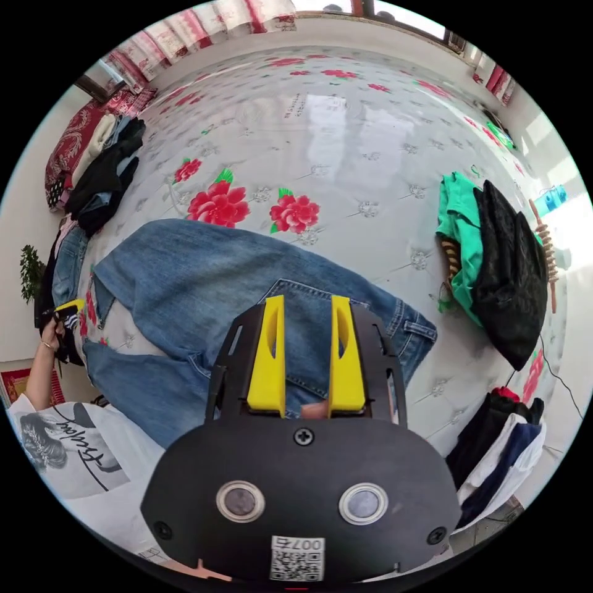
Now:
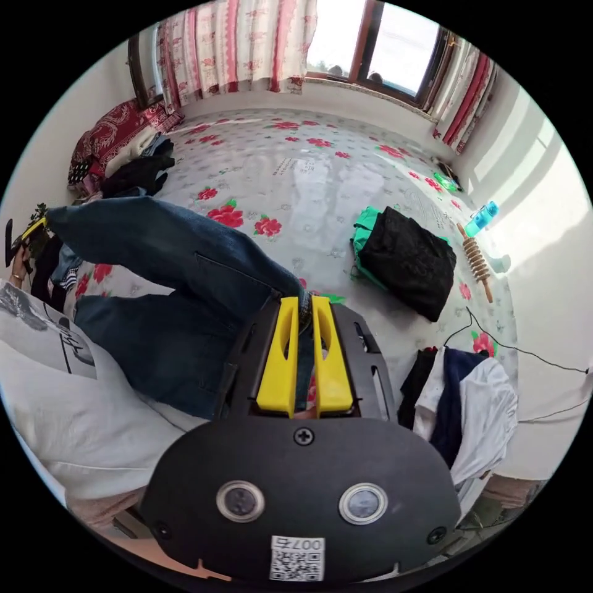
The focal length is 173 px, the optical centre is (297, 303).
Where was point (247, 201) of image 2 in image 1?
[249, 167]
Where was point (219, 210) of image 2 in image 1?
[207, 194]
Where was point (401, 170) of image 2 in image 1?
[456, 114]
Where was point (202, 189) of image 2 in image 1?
[180, 164]
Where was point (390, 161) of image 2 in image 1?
[440, 101]
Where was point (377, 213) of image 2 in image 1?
[472, 188]
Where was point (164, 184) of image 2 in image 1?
[135, 173]
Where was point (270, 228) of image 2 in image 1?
[298, 215]
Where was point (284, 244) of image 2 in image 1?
[330, 249]
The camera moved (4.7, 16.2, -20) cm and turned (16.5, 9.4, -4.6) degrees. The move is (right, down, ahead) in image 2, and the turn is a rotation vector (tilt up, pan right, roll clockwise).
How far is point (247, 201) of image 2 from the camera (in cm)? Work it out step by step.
Same point in image 1: (249, 167)
Lens distortion: too large to triangulate
Estimated depth ≈ 52.2 cm
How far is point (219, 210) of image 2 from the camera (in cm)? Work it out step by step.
Same point in image 1: (207, 194)
Lens distortion: too large to triangulate
Estimated depth ≈ 50.3 cm
